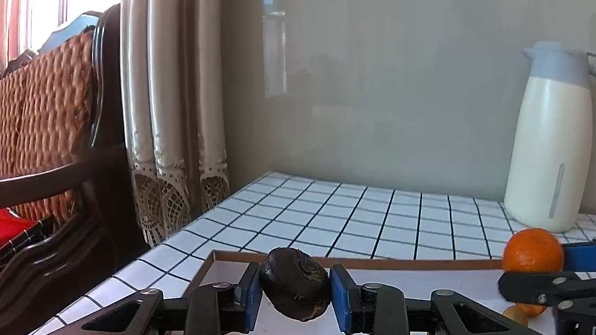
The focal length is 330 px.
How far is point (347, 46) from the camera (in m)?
0.519
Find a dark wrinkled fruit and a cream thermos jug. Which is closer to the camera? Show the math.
Dark wrinkled fruit: at (298, 286), depth ≈ 13.0 cm
Cream thermos jug: at (550, 158), depth ≈ 34.2 cm
Comparison: 13.0 < 34.2
Closer: dark wrinkled fruit
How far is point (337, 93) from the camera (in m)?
0.552
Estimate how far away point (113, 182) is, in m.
0.604
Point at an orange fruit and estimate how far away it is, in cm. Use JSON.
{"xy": [531, 249], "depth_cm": 15.0}
